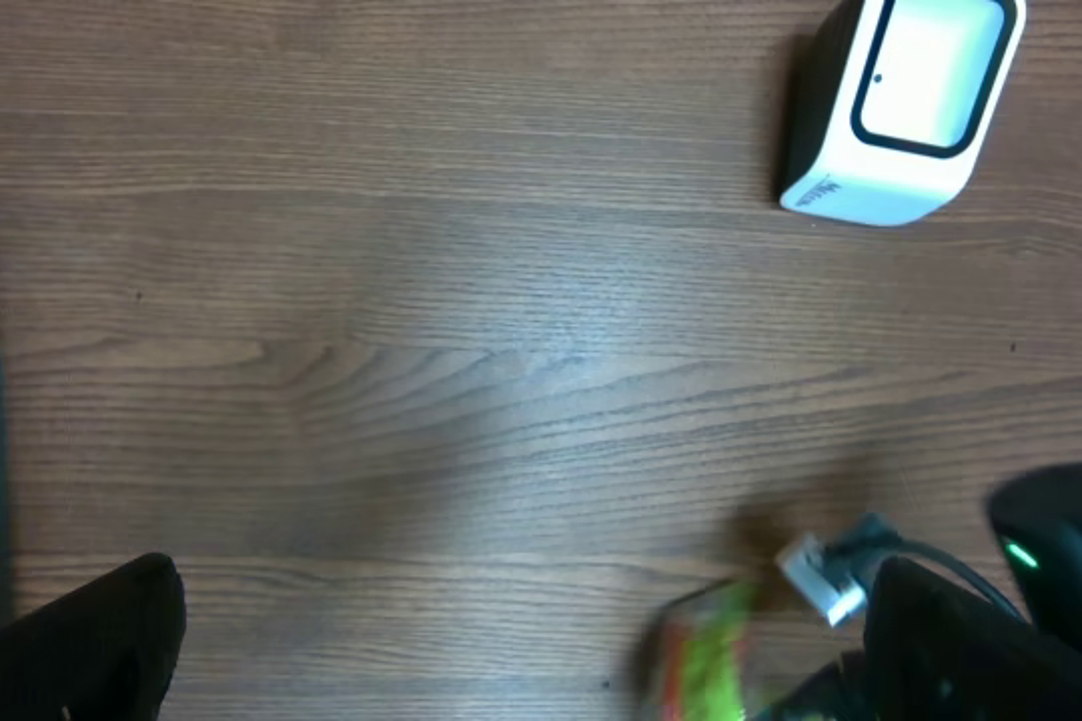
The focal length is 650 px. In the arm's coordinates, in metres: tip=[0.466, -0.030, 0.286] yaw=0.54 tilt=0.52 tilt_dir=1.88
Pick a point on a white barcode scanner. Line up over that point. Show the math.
White barcode scanner: pixel (902, 73)
Where the gripper would land: (451, 443)
Gap right in the picture ≈ 0.231 m
Gap up in the picture ≈ 0.200 m
Picture right, in the arm's axes = (cos(yaw), sin(yaw)) = (cos(0.54), sin(0.54)) = (0.858, 0.514)
Picture up, in the arm's axes = (-sin(yaw), cos(yaw)) = (-0.514, 0.858)
Move = gap right * picture right + gap up * picture up = 0.231 * (0.858, 0.514) + 0.200 * (-0.514, 0.858) = (0.095, 0.290) m
Target = tip + move = (0.466, -0.030) + (0.095, 0.290) = (0.561, 0.260) m
Length of the move = sqrt(0.095^2 + 0.290^2) = 0.305 m
Lined up to begin with (within 0.02 m)? 0.305 >= 0.02, so no
